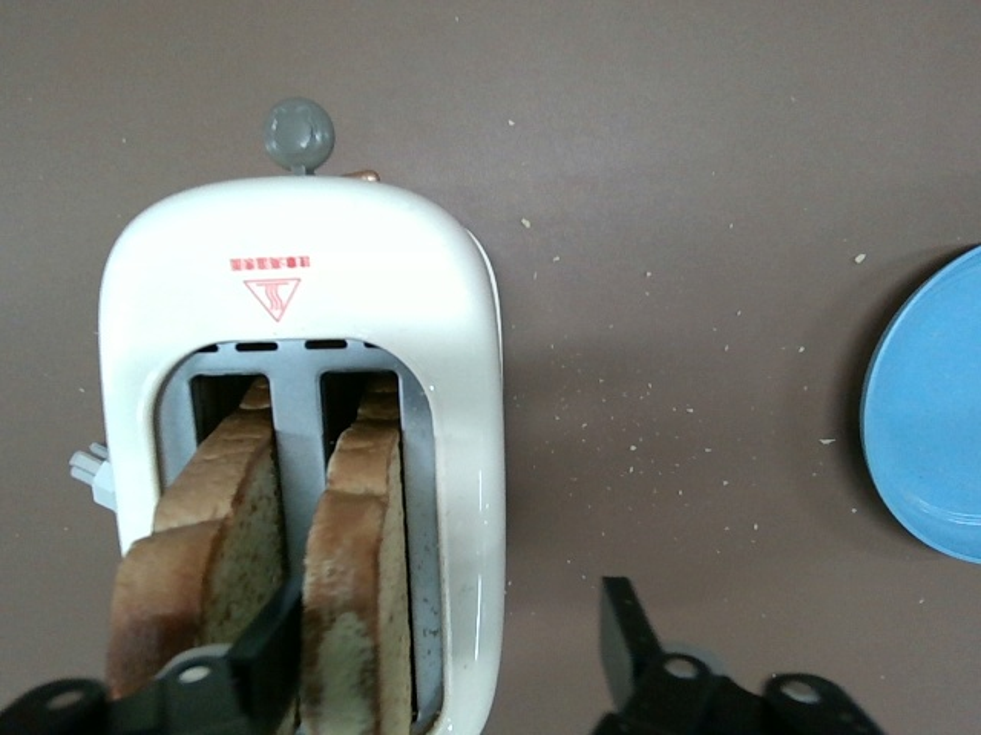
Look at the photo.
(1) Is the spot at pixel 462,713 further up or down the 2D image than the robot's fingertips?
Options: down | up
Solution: down
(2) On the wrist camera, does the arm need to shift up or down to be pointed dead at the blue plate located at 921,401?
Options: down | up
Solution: up
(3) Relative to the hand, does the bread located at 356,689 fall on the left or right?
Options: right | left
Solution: left
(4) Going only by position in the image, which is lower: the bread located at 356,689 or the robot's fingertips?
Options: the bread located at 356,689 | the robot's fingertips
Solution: the bread located at 356,689
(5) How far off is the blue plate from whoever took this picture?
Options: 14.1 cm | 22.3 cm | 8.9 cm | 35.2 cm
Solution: 35.2 cm
